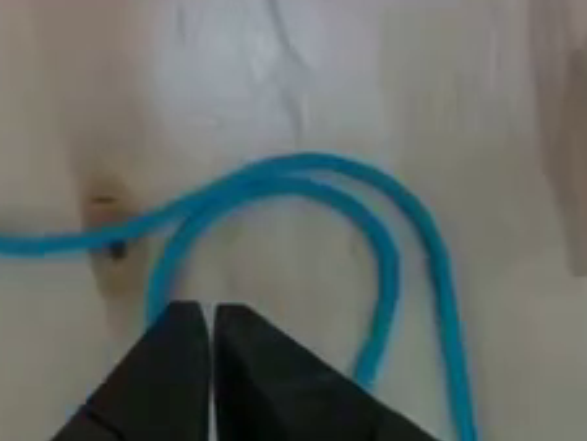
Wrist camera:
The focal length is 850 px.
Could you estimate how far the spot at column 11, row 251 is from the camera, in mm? 110
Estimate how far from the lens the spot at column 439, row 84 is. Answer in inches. 4.8
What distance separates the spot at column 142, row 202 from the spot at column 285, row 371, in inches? 1.5
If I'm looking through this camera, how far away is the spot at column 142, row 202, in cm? 11.4
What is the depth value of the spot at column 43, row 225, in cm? 11.1
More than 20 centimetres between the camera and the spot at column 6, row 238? no
